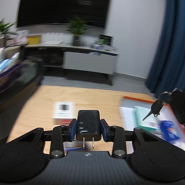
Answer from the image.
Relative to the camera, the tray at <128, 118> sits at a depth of 35.4 cm.
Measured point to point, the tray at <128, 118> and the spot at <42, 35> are 159.8 cm apart.
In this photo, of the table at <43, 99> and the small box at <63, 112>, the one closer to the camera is the small box.
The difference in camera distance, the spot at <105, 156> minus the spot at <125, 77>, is -175.7 cm.
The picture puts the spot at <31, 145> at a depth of 6.0 cm.
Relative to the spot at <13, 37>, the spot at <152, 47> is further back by 51.7 cm.
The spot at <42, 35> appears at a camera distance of 130.0 cm.
